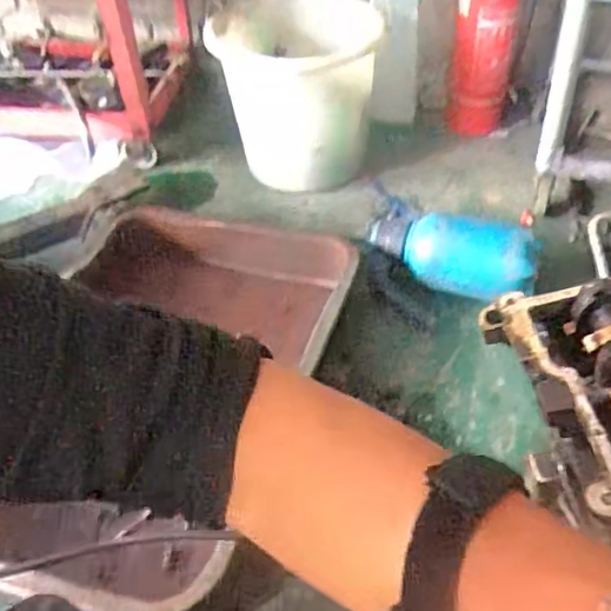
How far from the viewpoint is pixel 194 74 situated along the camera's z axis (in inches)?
53.77

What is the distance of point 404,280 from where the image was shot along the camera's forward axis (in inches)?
44.26

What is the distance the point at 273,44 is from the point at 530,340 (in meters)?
1.138

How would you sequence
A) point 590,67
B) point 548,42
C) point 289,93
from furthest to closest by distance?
point 590,67 → point 548,42 → point 289,93

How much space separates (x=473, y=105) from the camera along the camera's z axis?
4.838ft

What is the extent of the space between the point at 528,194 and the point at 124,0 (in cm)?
84.8

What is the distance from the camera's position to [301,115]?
3.975 feet

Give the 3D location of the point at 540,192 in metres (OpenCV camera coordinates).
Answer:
(0.453, -0.218, 1.252)

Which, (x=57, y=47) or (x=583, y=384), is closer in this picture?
(x=583, y=384)

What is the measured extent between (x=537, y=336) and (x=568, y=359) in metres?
0.022

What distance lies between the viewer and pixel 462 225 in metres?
1.059

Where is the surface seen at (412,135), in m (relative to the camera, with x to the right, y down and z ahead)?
(0.235, -0.372, 1.446)

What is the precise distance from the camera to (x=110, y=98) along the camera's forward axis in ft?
4.394

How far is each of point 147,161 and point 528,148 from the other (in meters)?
0.776

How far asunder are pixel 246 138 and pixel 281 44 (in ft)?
0.691

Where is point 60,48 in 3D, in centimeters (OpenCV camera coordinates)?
(-53.8, -57.1, 153.2)

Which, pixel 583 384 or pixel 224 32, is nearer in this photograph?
pixel 583 384

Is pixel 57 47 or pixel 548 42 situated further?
pixel 57 47

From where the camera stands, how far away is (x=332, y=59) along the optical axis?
1112 mm

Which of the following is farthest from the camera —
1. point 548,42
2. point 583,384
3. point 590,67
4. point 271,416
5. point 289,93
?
point 590,67

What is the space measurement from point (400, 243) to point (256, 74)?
405 mm

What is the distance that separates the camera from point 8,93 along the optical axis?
1361 millimetres

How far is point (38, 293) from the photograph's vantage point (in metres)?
0.535
